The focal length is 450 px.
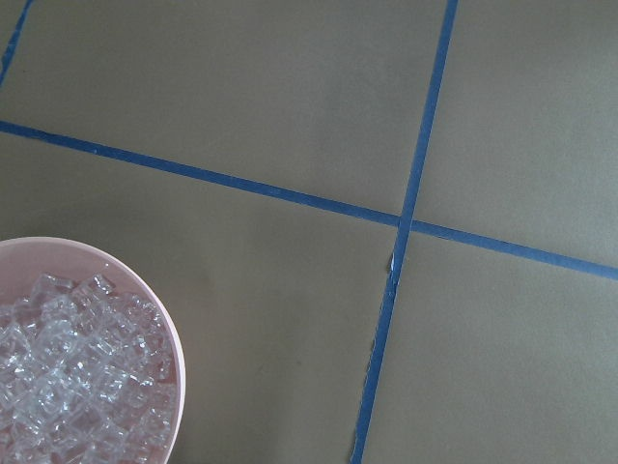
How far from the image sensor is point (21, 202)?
399 millimetres

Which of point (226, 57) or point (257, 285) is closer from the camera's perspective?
point (257, 285)

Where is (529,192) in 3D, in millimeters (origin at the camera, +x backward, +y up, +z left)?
(-409, 35, -201)

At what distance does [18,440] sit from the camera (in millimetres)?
321

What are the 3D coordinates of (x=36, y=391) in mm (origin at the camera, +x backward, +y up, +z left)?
(-323, -116, 199)

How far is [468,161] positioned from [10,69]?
44.3 centimetres

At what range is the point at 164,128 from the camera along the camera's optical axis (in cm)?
41.5

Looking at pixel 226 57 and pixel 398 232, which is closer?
pixel 398 232

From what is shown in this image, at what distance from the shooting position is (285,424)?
14.46 inches

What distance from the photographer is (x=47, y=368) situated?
0.326 metres

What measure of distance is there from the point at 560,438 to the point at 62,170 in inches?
19.31

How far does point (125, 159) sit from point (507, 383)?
38.9 cm

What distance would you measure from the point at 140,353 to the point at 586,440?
14.53 inches

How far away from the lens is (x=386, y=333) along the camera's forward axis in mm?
383

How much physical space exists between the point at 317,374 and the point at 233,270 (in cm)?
11.4

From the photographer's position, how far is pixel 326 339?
0.381m

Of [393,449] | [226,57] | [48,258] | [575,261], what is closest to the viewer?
[48,258]

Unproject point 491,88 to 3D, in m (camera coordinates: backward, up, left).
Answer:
(-0.428, 0.136, -0.174)

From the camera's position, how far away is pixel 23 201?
400 millimetres

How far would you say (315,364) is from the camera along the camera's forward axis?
1.236 ft

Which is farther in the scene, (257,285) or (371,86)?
(371,86)

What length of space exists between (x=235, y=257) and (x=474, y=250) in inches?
8.36

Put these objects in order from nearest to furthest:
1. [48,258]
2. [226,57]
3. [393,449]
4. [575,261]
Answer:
[48,258]
[393,449]
[575,261]
[226,57]
